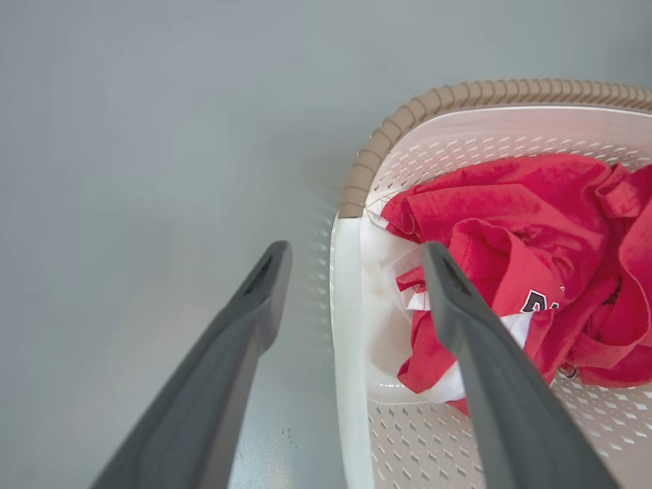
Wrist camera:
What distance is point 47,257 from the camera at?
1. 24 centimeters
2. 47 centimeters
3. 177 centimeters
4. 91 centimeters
1
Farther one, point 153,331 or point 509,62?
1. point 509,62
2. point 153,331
1
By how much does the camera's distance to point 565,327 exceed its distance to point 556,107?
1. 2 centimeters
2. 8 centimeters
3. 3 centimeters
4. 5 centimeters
4
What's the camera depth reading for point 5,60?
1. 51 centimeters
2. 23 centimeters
2
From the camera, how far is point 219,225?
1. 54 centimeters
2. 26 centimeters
2
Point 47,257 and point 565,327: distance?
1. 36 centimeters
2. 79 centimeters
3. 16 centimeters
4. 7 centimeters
1
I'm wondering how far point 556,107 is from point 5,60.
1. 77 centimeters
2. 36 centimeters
2
